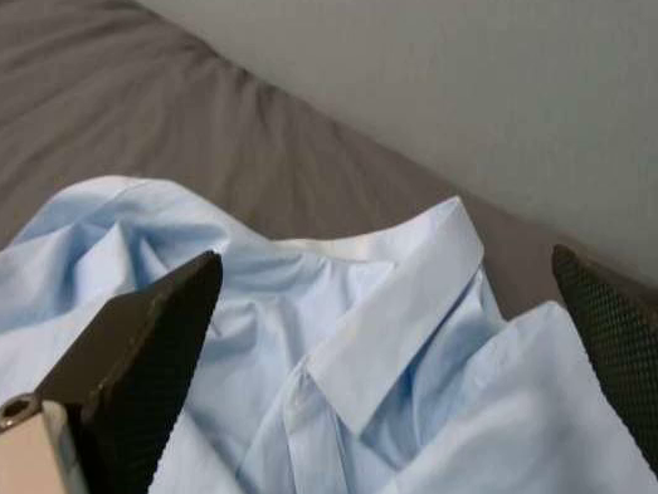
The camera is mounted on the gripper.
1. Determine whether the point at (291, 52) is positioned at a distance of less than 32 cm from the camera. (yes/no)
No.
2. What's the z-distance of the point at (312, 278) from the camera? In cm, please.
About 32.6 cm.
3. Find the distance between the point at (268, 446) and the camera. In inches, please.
About 9.5 in.
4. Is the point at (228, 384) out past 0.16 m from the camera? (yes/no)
Yes.
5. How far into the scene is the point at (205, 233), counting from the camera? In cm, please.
About 31.9 cm.
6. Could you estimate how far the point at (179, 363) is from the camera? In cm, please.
About 9.5 cm.
